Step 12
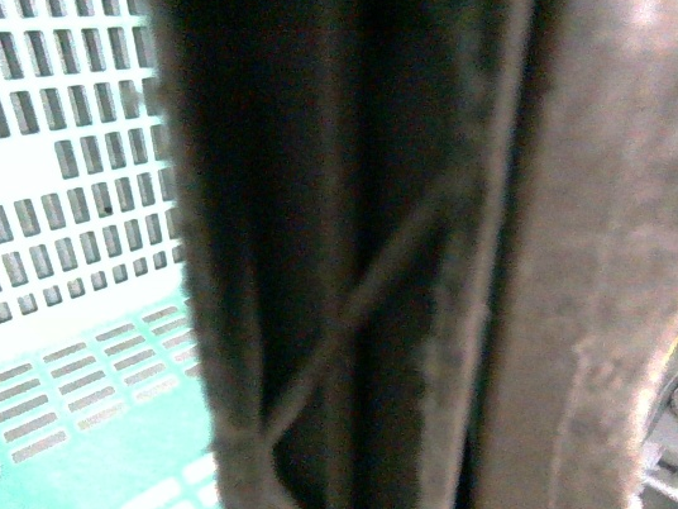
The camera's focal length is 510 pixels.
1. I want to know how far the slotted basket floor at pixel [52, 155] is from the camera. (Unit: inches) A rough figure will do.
About 10 inches.
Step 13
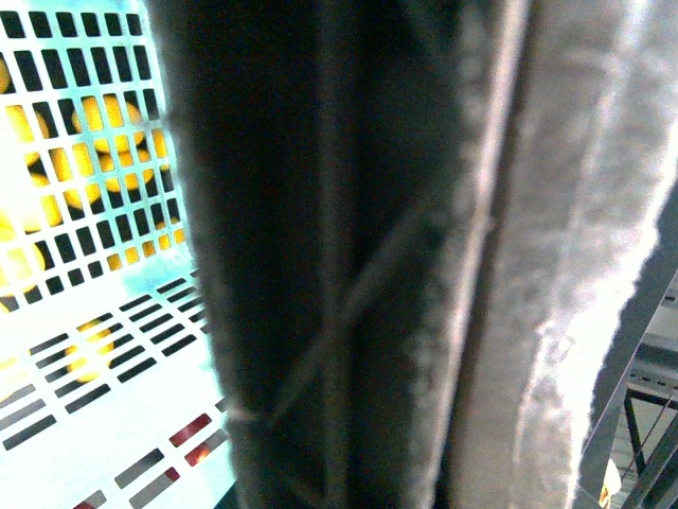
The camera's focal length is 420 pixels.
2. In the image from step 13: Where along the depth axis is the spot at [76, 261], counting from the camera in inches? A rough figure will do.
Depth: 11 inches.
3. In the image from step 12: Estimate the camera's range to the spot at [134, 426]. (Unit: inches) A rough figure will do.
Depth: 10 inches.
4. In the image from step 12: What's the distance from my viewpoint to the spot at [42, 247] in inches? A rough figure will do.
That's 10 inches.
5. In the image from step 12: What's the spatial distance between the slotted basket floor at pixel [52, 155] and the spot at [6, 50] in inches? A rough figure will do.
Straight line: 2 inches.
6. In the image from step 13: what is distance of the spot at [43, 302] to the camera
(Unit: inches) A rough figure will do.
It's roughly 11 inches from the lens.
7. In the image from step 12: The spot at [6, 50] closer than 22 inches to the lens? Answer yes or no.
yes
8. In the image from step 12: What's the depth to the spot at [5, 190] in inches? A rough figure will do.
10 inches from the camera.
